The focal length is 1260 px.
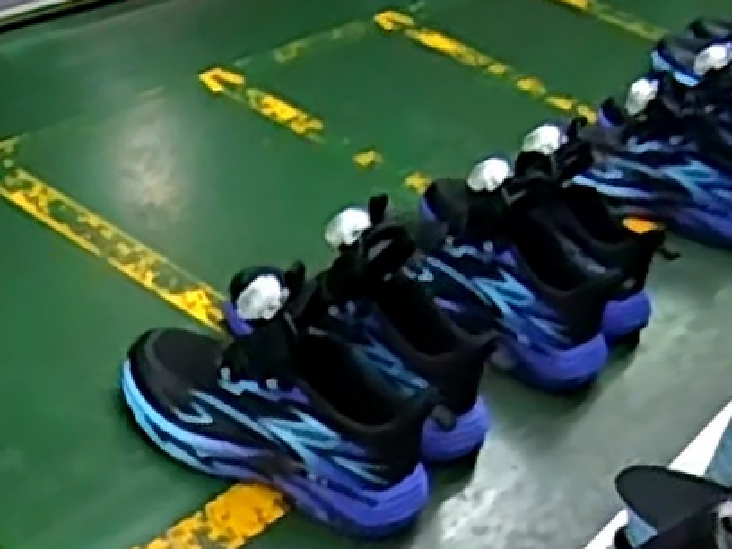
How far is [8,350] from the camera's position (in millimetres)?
854

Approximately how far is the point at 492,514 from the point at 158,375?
235mm

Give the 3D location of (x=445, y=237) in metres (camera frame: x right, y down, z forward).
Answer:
(0.059, -0.027, 0.965)

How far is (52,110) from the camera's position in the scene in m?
1.22

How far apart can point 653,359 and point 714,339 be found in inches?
2.80

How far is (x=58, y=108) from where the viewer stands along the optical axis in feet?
4.02

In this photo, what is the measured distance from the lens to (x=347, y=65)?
1320 millimetres

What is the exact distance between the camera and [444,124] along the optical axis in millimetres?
1231

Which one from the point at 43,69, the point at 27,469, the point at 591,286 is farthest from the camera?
the point at 43,69

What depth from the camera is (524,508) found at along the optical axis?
835mm

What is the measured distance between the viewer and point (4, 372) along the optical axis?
0.83 metres

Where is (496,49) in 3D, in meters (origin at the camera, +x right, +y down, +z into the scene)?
(0.149, -0.258, 1.509)

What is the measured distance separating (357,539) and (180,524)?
0.11 m

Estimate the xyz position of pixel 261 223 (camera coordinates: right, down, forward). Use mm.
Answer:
(-93, -44, 1113)

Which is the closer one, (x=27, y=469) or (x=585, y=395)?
(x=27, y=469)

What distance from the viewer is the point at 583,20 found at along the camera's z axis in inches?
63.20

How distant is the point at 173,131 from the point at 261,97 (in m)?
0.09

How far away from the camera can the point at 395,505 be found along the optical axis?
76.3cm

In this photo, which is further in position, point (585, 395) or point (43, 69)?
point (43, 69)

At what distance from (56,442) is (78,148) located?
464mm

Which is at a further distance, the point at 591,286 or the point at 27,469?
the point at 591,286

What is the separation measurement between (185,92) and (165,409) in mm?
529

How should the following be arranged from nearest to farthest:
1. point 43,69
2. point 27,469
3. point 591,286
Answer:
point 27,469, point 591,286, point 43,69
